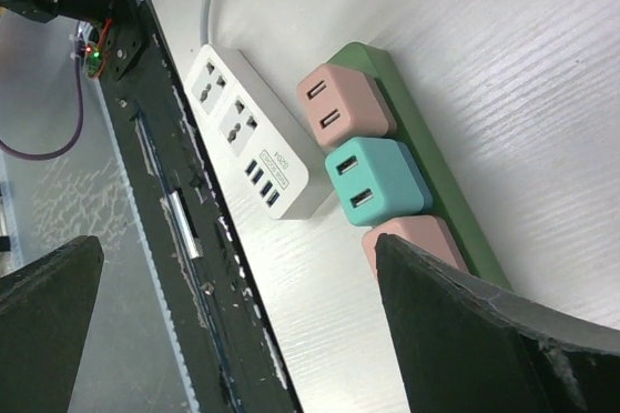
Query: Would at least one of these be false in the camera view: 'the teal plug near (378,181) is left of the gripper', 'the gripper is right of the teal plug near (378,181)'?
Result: Yes
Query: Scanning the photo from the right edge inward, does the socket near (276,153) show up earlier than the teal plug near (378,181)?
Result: No
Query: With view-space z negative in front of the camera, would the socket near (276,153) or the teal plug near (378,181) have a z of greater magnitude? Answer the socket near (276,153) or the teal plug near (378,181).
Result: The socket
